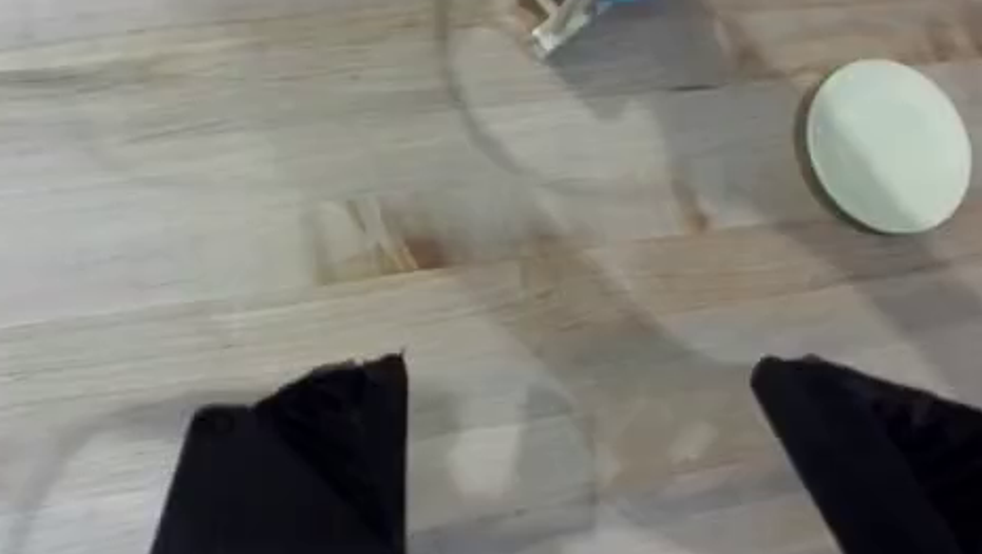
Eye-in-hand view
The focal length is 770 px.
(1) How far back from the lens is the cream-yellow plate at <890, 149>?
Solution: Around 0.485 m.
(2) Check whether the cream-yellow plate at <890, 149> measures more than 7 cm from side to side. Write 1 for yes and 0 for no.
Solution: 1
